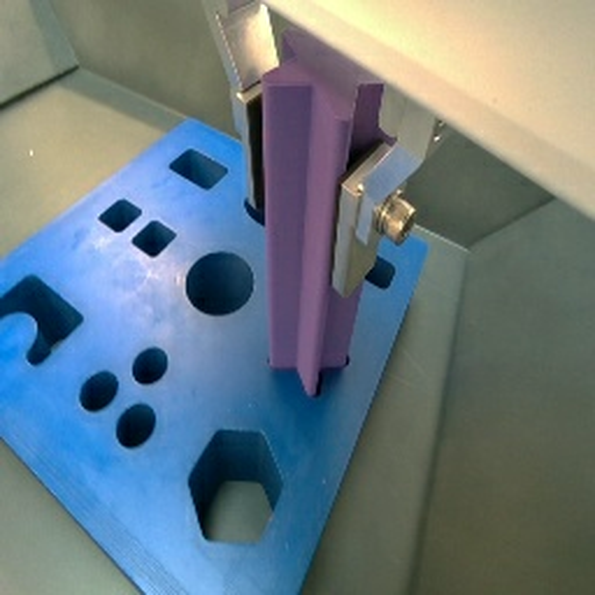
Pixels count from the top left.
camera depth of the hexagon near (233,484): 21.0 centimetres
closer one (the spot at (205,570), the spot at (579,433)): the spot at (205,570)
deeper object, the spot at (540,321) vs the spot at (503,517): the spot at (540,321)
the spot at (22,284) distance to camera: 21.5 centimetres
